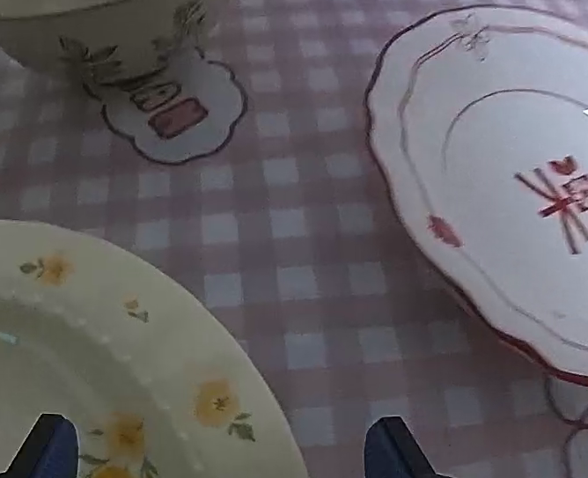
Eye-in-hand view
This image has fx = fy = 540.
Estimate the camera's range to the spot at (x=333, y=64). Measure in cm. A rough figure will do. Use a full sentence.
The camera sees the spot at (x=333, y=64) at a depth of 24 centimeters.
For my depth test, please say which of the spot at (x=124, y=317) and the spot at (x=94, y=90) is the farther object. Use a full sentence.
Depth comparison of the spot at (x=124, y=317) and the spot at (x=94, y=90): the farther is the spot at (x=94, y=90).
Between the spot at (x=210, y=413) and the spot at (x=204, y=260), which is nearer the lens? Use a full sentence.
Between the spot at (x=210, y=413) and the spot at (x=204, y=260), the nearer to the camera turns out to be the spot at (x=210, y=413).
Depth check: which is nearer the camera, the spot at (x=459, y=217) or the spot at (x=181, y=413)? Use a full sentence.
Weighing the spot at (x=459, y=217) against the spot at (x=181, y=413) for camera distance, the nearer is the spot at (x=181, y=413).
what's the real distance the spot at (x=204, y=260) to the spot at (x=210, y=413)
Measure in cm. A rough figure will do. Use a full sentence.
The spot at (x=204, y=260) and the spot at (x=210, y=413) are 7 centimeters apart.
